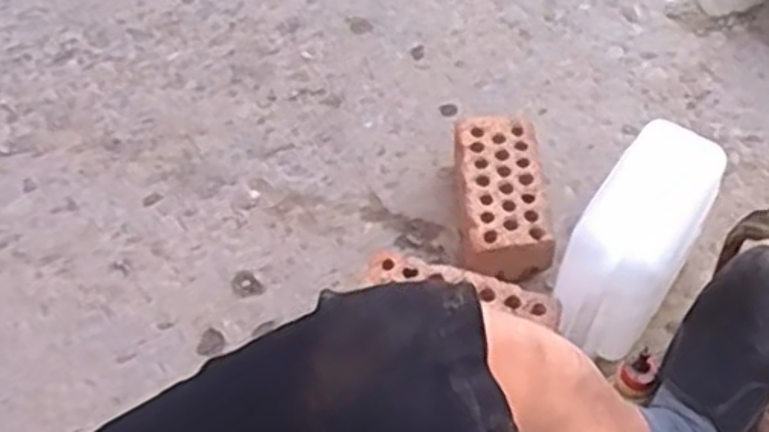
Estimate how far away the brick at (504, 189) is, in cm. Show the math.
Opposite edges: (496, 116), (512, 283)
Physical size ≈ 22.4 cm
Size in the image = √((512 - 496)² + (283 - 116)²) = 168 px
Focal length ≈ 900 px
Depth = focal length · physical size / size in the image = 900 · 22.4 / 168 = 120.0 cm
